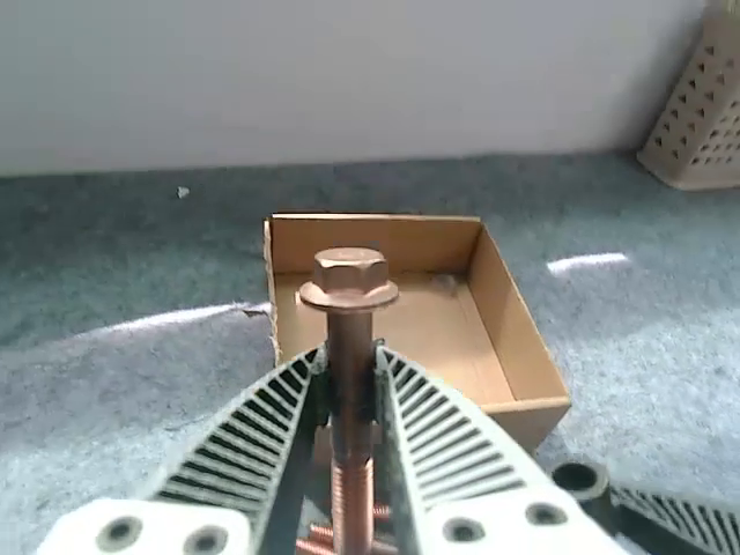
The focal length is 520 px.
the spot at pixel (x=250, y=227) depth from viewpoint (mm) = 412
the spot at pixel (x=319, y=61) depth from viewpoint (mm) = 415
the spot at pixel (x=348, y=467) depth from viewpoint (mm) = 117
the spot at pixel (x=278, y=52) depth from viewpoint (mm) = 399
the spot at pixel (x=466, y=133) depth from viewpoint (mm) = 515
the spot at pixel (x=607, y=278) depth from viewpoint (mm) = 442
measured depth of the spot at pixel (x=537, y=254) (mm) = 448
